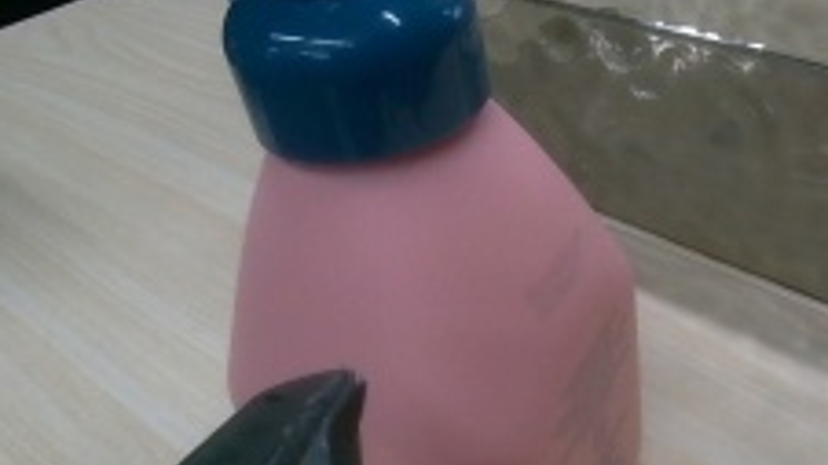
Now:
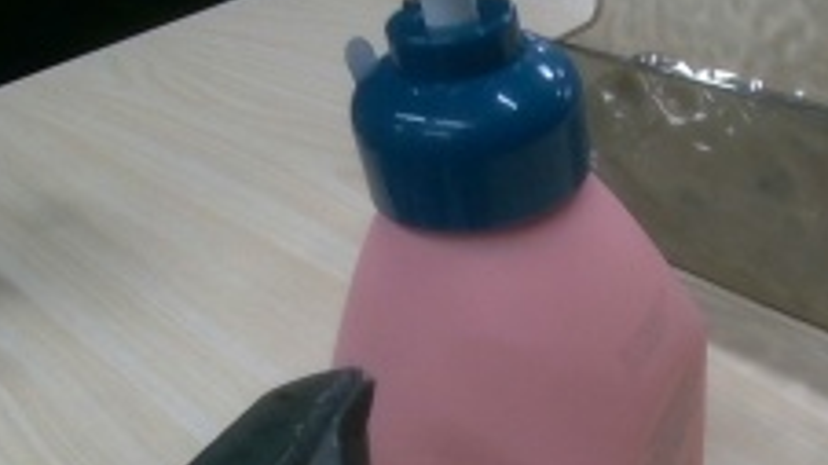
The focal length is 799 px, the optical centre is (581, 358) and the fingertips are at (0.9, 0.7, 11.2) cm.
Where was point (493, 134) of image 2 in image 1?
[377, 53]
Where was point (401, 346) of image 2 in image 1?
[296, 288]
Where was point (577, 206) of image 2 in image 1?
[476, 135]
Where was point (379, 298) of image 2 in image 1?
[271, 240]
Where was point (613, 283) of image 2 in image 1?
[519, 219]
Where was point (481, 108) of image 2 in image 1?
[362, 24]
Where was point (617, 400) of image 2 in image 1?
[529, 344]
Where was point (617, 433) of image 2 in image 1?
[531, 380]
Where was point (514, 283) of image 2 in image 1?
[411, 218]
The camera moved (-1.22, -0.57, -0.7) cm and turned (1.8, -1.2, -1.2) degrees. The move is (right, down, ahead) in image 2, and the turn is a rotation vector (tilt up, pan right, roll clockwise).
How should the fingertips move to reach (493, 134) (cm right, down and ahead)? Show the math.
Match in image 1: (377, 53)
Lens distortion: small
Corrected for the turn = (377, 53) rotated by (-1.8, 1.2, 1.2) degrees = (403, 79)
Disparity in x = 403 - 493 = -90 px
Pixels from centre = 403 - 581 = -178 px
Depth = (focal length * move right - pixels from centre * move ahead) / disparity = (799 * (-1.22) - (-178) * (-0.7)) / (-90) = (-974.78 - 124.6) / (-90) = -1099.38 / (-90) = 12.2 cm
Right of the camera = (x - centre x) * depth / focal length = (493 - 581) * 12.2 / 799 = -1.3 cm
Down from the camera = (y - centre y) * depth / focal length = (134 - 358) * 12.2 / 799 = -3.4 cm
Offset = (right, down, depth) - fingertips = (-1.3, -3.4, 12.2) - (0.9, 0.7, 11.2) = (-2.2, -4.1, 1.0) cm
Is that point where the fingertips would close? no
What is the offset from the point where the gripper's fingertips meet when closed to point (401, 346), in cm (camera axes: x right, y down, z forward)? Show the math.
Match in image 1: (296, 288)
Lens distortion: small
Corrected for the turn = (296, 288) rotated by (-1.8, 1.2, 1.2) degrees = (317, 308)
Disparity in x = 317 - 401 = -84 px
Pixels from centre = 317 - 581 = -264 px
Depth = (focal length * move right - pixels from centre * move ahead) / disparity = (799 * (-1.22) - (-264) * (-0.7)) / (-84) = (-974.78 - 184.8) / (-84) = -1159.58 / (-84) = 13.8 cm
Right of the camera = (x - centre x) * depth / focal length = (401 - 581) * 13.8 / 799 = -3.1 cm
Down from the camera = (y - centre y) * depth / focal length = (346 - 358) * 13.8 / 799 = -0.2 cm
Offset = (right, down, depth) - fingertips = (-3.1, -0.2, 13.8) - (0.9, 0.7, 11.2) = (-4.0, -0.9, 2.6) cm
Is that point where the fingertips would close? no
